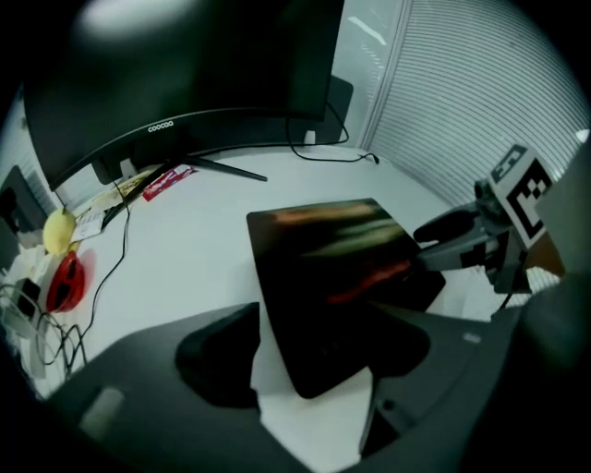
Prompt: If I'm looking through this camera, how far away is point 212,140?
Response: Depth: 27.0 cm.

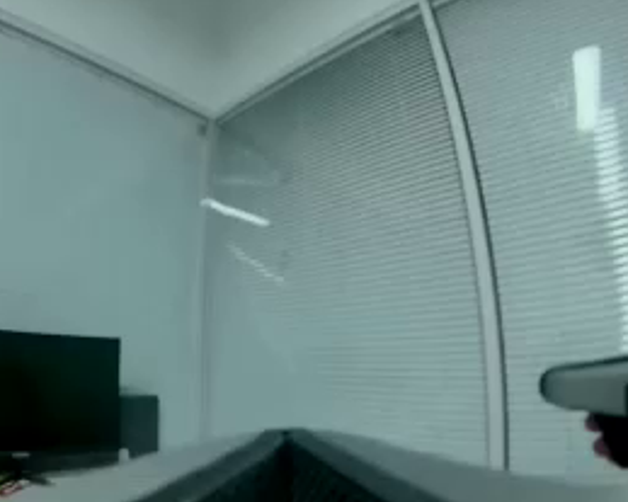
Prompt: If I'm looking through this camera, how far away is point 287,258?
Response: Depth: 129.6 cm.

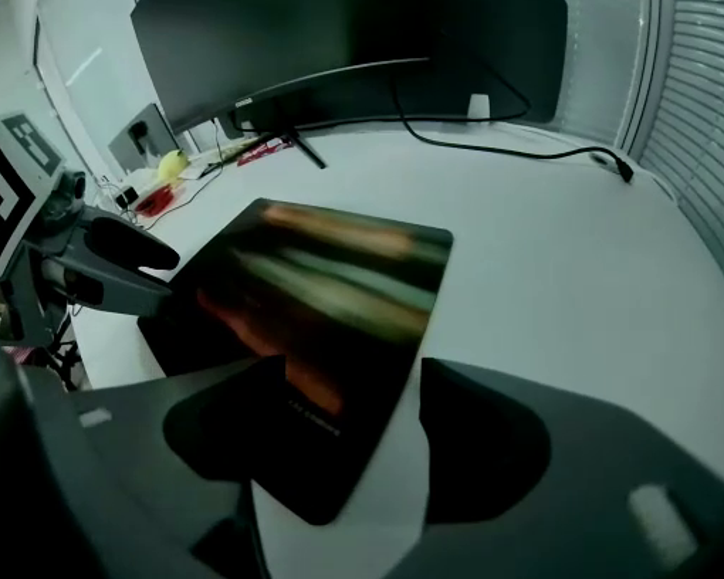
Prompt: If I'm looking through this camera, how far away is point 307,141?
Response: Depth: 34.1 cm.

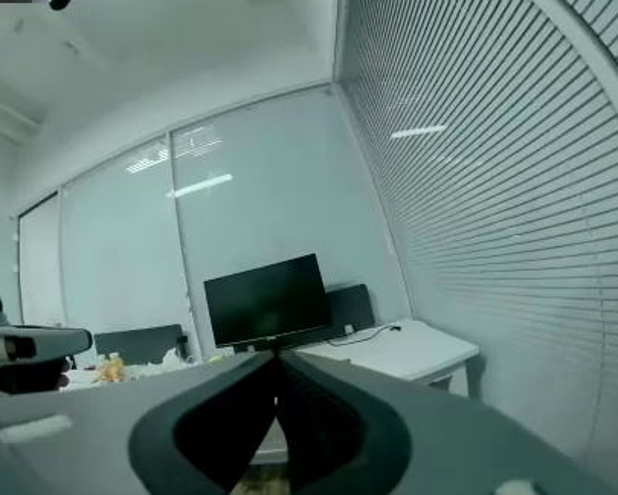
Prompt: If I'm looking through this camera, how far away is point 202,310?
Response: Depth: 128.8 cm.

